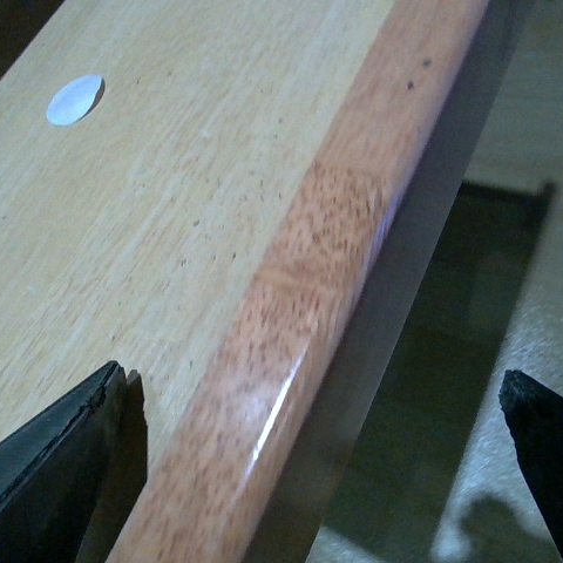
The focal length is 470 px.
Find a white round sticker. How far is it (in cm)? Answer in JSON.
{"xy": [75, 100], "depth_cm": 16.2}
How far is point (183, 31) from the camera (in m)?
0.163
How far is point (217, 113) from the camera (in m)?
0.135
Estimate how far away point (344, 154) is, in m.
0.090
